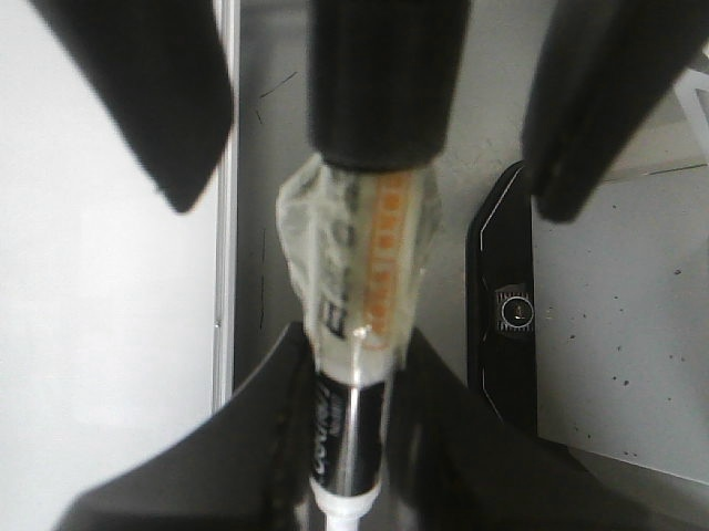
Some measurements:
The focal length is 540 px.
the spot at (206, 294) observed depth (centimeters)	40.4
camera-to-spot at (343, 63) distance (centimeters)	6.7
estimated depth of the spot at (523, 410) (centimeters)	87.1
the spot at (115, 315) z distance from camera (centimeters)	34.5
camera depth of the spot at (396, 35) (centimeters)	6.4
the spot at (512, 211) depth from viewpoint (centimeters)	93.0
